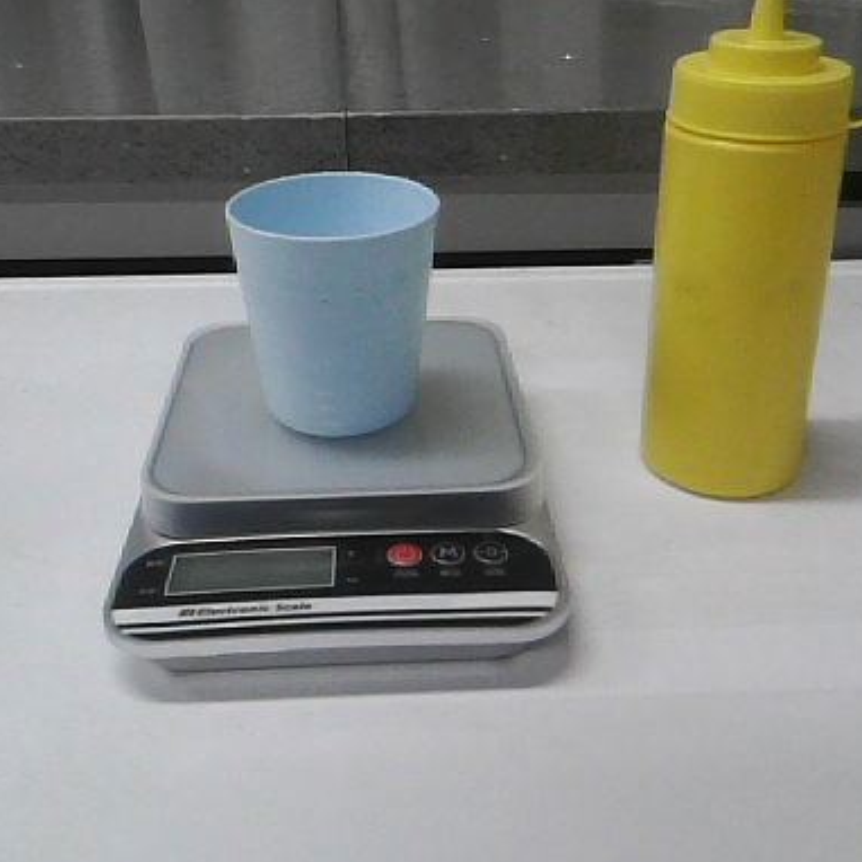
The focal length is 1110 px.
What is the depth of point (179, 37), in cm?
122.4
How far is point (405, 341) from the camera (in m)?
0.395
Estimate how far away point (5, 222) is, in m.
0.665
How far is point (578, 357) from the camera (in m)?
0.555
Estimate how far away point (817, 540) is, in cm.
41.1
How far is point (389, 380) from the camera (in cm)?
39.8
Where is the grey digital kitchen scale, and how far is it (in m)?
(260, 542), 0.377 m
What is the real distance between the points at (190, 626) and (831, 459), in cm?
27.3
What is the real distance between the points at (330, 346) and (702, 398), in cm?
14.4
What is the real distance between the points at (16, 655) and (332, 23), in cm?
97.6
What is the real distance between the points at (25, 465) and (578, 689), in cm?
25.5
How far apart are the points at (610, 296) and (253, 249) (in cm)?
30.2
